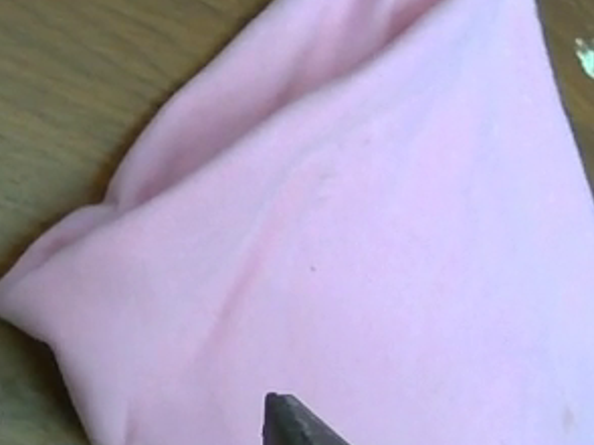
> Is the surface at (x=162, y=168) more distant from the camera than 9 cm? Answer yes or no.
yes
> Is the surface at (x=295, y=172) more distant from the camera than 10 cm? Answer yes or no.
yes
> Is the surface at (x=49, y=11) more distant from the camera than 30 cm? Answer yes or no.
no
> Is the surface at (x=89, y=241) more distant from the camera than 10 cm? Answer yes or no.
yes
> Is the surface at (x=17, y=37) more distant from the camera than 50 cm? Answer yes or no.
no
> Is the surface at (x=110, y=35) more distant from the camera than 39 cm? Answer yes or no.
no
